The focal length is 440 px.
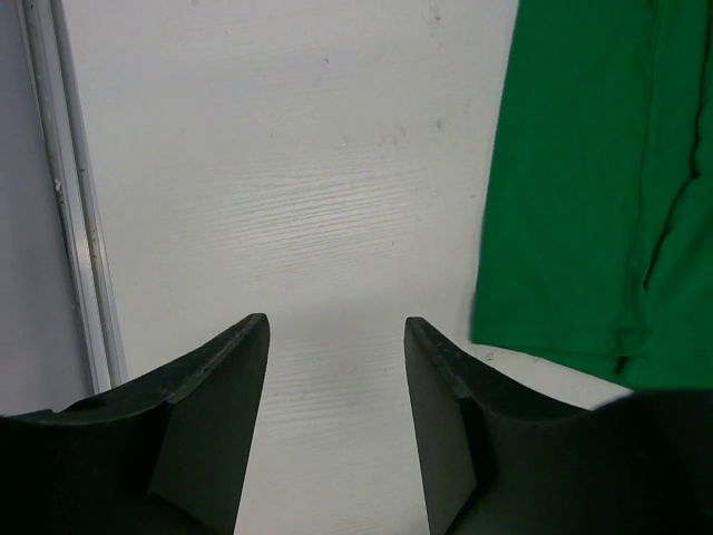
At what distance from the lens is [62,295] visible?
1.184ft

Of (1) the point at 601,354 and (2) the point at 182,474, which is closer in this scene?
(2) the point at 182,474

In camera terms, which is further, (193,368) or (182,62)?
(182,62)

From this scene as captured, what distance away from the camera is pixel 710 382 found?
356 millimetres

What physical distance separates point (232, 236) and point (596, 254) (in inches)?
11.46

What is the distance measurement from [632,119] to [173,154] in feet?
1.205

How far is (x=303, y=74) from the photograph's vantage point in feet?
1.117

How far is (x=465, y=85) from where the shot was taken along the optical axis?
13.61 inches

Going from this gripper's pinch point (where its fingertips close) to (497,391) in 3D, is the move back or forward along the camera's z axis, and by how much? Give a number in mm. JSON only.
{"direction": "back", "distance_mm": 68}

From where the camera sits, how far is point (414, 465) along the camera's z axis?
1.149 ft

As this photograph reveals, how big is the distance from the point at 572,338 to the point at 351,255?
18.9cm

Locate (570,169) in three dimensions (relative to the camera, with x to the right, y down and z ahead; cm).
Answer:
(17.6, -8.4, 34.7)

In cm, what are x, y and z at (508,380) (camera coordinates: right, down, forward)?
(3.2, 2.2, 9.0)

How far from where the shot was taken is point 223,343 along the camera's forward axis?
4.45 inches

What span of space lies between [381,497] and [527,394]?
31.2cm

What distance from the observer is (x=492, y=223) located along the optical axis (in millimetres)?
347

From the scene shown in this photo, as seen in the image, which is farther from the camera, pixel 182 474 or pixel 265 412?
pixel 265 412

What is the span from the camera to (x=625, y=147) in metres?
0.348

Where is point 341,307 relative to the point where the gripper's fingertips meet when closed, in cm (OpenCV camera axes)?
(-0.3, 0.9, 19.6)

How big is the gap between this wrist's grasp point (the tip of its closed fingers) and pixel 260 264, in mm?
205

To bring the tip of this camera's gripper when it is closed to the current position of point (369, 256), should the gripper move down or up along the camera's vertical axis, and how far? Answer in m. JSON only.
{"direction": "up", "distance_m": 0.031}

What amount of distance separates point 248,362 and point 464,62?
0.316 m

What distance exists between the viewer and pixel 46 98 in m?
0.348

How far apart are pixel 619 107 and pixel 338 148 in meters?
0.230

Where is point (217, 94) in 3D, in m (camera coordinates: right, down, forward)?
(-0.105, -0.141, 0.338)
